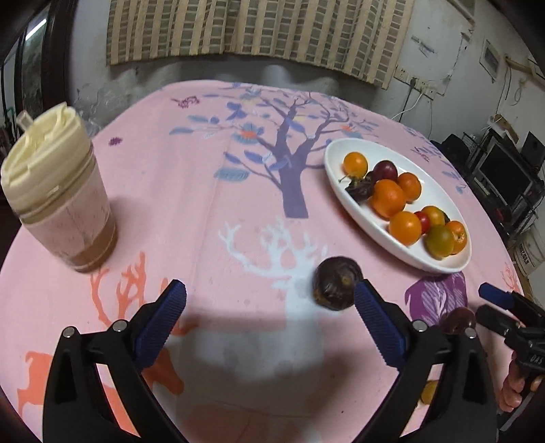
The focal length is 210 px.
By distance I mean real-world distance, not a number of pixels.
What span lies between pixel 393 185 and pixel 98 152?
40.3 centimetres

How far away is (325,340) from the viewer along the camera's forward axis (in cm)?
13.5

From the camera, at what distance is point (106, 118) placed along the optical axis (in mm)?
701

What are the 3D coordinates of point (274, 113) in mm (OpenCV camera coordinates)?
(10, -221, 380)

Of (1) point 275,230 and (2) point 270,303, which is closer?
(2) point 270,303

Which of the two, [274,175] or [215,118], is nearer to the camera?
[274,175]

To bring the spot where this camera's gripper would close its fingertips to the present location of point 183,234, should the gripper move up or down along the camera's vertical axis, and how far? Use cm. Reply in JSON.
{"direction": "up", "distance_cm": 2.6}

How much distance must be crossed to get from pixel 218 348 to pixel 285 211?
14.3 cm

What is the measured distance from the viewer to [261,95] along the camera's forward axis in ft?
1.49

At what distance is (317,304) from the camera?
0.15m

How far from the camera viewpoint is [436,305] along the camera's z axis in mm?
161

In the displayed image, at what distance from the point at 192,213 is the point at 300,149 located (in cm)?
19.7

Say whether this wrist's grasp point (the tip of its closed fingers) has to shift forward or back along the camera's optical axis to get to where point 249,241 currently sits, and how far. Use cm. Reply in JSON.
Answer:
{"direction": "forward", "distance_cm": 5.2}

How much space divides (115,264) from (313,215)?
19.4 centimetres

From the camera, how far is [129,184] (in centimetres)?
19.6

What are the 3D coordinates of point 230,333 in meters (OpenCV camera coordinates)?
(-0.027, 0.075, 0.128)

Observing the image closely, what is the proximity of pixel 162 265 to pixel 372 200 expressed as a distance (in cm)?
22.6

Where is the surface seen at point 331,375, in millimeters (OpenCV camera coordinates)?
(44, 108, 116)

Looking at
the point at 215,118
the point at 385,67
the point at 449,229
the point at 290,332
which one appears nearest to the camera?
the point at 290,332

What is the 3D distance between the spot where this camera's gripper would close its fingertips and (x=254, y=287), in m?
0.03

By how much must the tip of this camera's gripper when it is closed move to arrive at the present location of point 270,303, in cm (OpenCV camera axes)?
(0.1, 2.4, 1.8)

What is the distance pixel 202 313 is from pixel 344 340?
0.356 feet

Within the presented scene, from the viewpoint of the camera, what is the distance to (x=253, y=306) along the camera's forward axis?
5.70 inches

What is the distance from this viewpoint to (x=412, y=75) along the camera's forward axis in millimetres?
740

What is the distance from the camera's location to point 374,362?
0.12 m

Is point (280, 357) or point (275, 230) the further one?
point (275, 230)

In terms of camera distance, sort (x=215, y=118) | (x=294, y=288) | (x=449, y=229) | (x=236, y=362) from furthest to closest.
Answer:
(x=215, y=118), (x=449, y=229), (x=294, y=288), (x=236, y=362)
